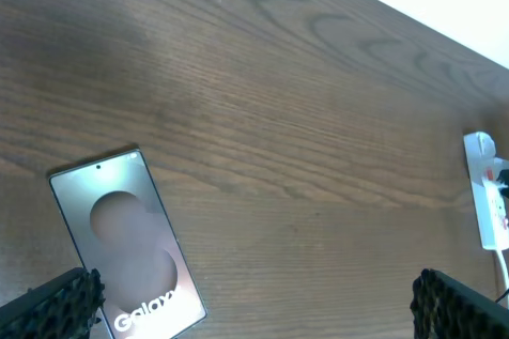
In the photo, the phone is found to the left of the gripper.
In the pointing direction, the distance still to close between the jaws and the phone is 178 mm.
